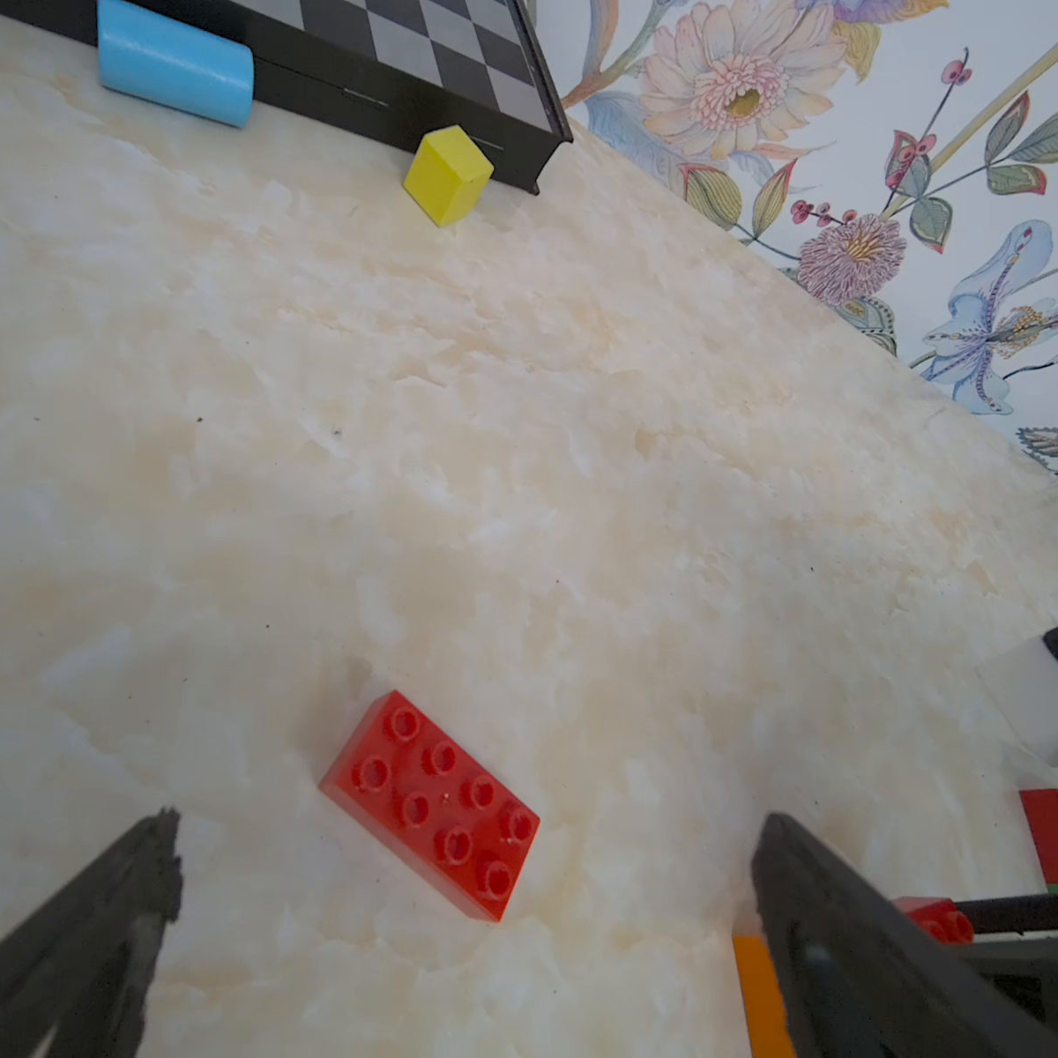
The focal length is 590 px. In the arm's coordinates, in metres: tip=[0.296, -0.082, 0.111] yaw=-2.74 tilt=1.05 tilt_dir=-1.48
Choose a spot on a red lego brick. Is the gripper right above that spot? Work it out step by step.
Red lego brick: at (403, 780)
Going straight down, the gripper lands at: (304, 858)
Gap right in the picture: about 0.022 m
Gap up in the picture: about 0.019 m
Picture right, in the arm's axes = (cos(yaw), sin(yaw)) = (cos(-2.74), sin(-2.74)) = (-0.920, -0.391)
Picture up, in the arm's axes = (-sin(yaw), cos(yaw)) = (0.391, -0.920)
Move = gap right * picture right + gap up * picture up = 0.022 * (-0.920, -0.391) + 0.019 * (0.391, -0.920) = (-0.013, -0.026) m
Target = tip + move = (0.296, -0.082) + (-0.013, -0.026) = (0.283, -0.108) m
Distance to move = sqrt((-0.013)^2 + (-0.026)^2) = 0.029 m
Lined up (within 0.02 m)? 0.029 >= 0.02, so no
